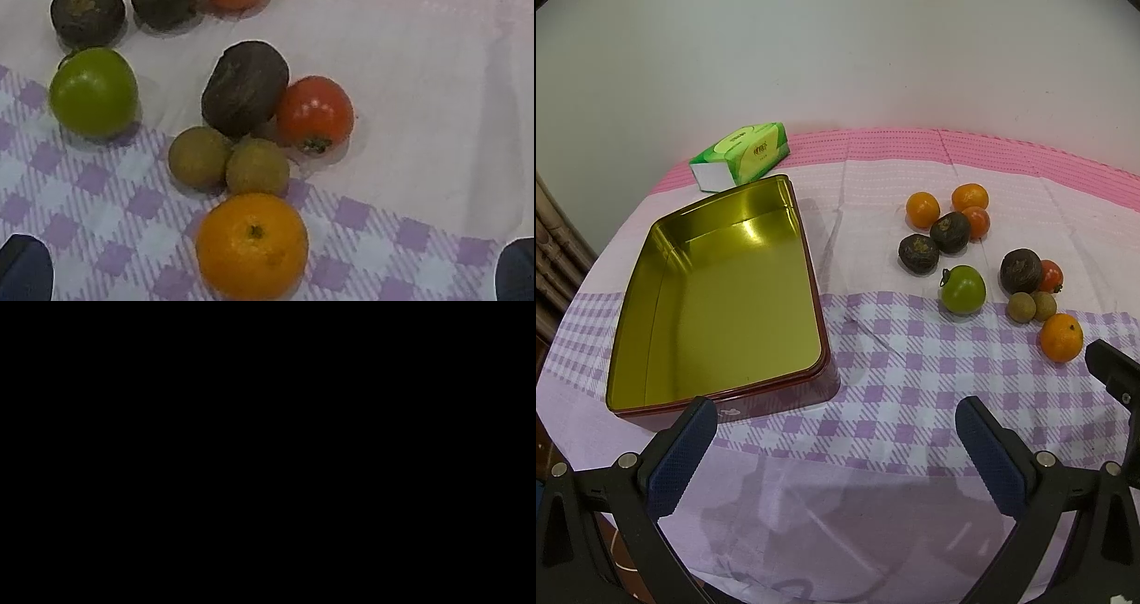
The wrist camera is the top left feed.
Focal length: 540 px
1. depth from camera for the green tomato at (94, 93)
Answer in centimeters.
About 20.1 centimeters.
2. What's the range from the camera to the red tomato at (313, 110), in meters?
About 0.202 meters.
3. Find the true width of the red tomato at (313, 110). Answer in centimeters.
About 3.0 centimeters.
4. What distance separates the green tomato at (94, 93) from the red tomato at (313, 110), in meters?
About 0.085 meters.
